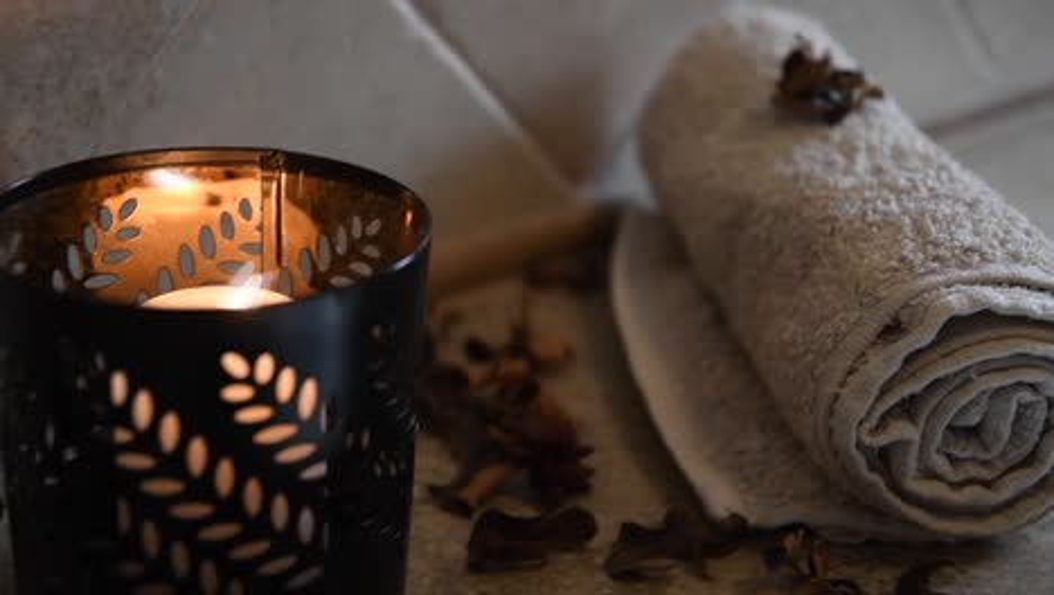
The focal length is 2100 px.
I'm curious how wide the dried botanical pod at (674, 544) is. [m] 0.012
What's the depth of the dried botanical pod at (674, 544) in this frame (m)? 0.478
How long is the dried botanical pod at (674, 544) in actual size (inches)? 1.3
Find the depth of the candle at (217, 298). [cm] 43.3
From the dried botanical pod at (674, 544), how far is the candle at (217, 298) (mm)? 121
